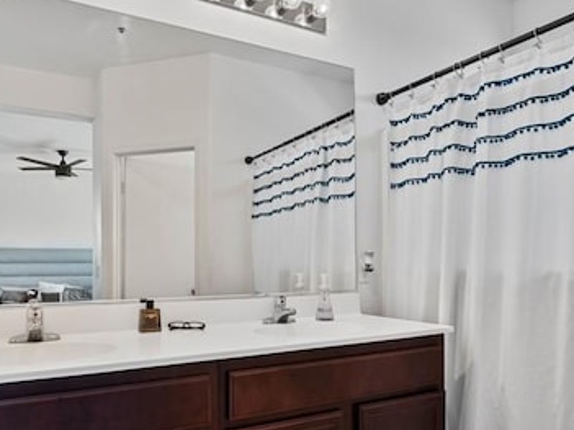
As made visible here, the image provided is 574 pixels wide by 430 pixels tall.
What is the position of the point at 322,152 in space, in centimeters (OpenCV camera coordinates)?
(17, -29, 234)

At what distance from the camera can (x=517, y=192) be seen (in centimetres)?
181

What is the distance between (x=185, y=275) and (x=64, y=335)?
496mm

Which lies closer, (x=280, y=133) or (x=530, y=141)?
(x=530, y=141)

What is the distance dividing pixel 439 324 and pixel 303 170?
91cm

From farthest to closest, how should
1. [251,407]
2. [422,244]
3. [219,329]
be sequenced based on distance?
[422,244] > [219,329] > [251,407]

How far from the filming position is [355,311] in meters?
2.29

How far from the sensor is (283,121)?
87.6 inches

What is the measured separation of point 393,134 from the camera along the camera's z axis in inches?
94.9

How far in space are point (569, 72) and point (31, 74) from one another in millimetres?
1850

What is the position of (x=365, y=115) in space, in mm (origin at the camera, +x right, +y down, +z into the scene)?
(381, -481, 2437)

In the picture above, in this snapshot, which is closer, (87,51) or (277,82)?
(87,51)

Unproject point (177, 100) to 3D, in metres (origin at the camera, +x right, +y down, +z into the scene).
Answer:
(-0.44, -0.45, 1.94)

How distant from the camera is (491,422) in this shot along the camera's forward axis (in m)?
1.84

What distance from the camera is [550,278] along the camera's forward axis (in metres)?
1.70

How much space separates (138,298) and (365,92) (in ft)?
4.87

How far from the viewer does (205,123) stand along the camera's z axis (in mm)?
1995

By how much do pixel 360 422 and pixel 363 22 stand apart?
1889mm

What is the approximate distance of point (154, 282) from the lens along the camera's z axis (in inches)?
71.1

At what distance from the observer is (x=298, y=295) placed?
216 cm

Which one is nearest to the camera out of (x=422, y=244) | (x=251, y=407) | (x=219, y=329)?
(x=251, y=407)

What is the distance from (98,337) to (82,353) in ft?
0.99
